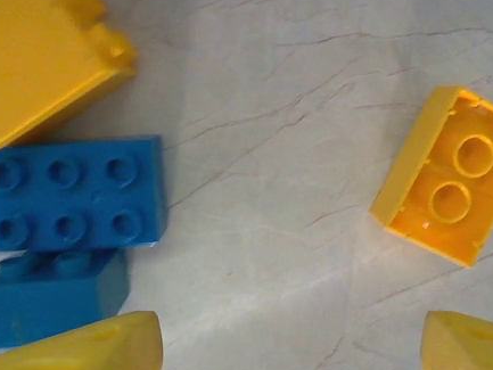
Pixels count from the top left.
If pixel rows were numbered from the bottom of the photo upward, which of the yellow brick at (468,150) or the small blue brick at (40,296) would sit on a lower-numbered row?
the small blue brick

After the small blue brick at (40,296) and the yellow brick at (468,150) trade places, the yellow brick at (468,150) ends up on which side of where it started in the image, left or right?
left

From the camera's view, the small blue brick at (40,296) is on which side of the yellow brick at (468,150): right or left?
left

